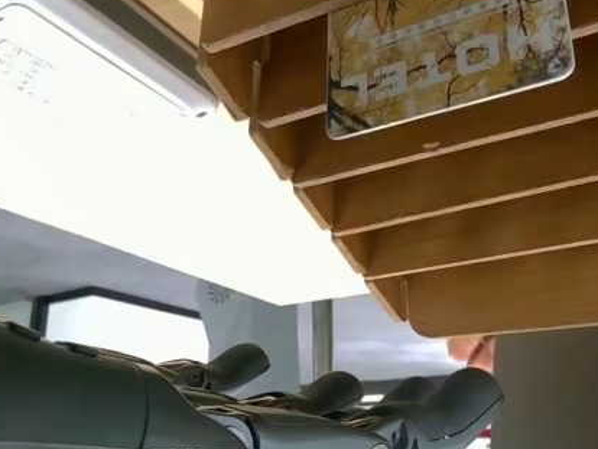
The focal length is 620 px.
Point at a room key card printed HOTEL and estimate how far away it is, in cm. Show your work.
Location: (454, 41)
Edge pixels: (328, 68), (566, 5)
Span in the image = √((566 - 328)² + (68 - 5)²) = 246 px
Real span ≈ 5.2 cm
Depth = focal length · real span / span in the image = 620 · 5.2 / 246 = 13.1 cm
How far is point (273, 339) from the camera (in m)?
1.604
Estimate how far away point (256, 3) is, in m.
0.159
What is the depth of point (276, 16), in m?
0.154
